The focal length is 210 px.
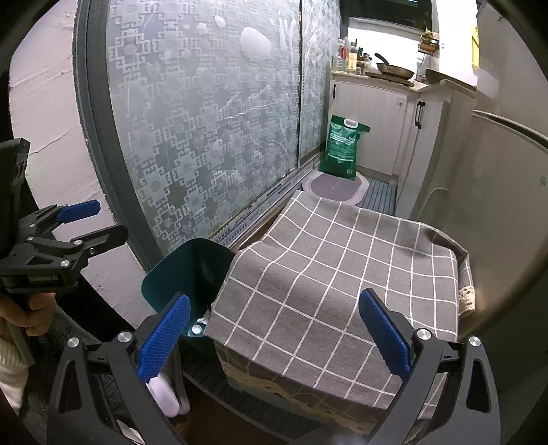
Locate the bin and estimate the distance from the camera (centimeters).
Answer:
(192, 270), 54.8 centimeters

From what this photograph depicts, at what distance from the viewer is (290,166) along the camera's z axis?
1.117 m

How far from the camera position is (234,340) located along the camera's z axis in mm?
189

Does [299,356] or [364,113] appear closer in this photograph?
[299,356]

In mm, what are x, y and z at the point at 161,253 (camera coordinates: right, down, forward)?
(-329, 67, 553)

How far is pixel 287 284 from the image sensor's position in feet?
0.666

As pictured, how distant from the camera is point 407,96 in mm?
912

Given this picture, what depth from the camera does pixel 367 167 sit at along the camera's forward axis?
1.382 metres

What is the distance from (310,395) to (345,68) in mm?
1626

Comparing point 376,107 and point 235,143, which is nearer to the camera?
point 235,143

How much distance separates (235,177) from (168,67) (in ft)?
1.507

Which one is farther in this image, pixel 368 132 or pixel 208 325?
pixel 368 132

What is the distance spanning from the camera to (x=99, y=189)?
299 mm

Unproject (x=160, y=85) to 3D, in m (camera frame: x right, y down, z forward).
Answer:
(-0.263, -0.336, 0.346)

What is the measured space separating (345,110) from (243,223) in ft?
3.464

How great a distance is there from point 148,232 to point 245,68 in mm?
595

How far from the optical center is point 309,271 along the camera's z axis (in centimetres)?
22.7

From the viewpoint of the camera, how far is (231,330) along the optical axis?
194 mm
